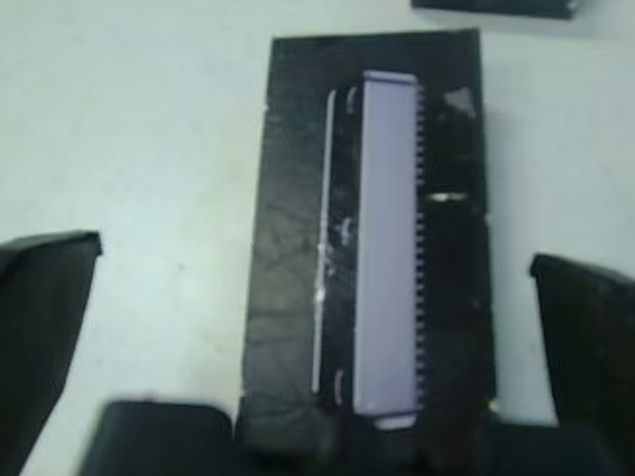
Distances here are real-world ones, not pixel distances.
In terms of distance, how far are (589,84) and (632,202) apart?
0.129 feet

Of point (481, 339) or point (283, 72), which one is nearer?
point (481, 339)

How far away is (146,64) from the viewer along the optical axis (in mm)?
198

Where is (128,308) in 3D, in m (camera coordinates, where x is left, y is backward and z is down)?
(0.054, -0.163, 0.020)

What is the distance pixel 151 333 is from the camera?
15.9cm

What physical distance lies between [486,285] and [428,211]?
22mm

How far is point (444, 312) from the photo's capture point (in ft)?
0.408

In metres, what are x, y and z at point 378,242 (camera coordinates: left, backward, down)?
(-0.014, -0.133, 0.001)

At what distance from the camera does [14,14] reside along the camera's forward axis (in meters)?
0.215

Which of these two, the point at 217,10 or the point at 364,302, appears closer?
the point at 364,302

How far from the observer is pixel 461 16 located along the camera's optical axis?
19.1cm

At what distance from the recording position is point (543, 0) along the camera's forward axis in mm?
180

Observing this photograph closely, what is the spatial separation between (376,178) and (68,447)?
10.8 centimetres

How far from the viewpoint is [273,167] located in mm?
146

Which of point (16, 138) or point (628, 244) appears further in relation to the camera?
point (16, 138)

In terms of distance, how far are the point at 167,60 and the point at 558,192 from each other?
13.1 cm

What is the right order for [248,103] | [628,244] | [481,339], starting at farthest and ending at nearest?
[248,103], [628,244], [481,339]

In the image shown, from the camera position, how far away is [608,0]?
0.186m

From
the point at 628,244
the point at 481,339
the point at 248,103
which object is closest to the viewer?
the point at 481,339

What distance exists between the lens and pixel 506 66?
18.1cm

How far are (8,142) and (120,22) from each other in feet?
0.185

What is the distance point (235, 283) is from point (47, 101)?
95 mm

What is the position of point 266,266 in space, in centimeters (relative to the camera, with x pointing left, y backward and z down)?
(1.2, -13.6, 0.7)
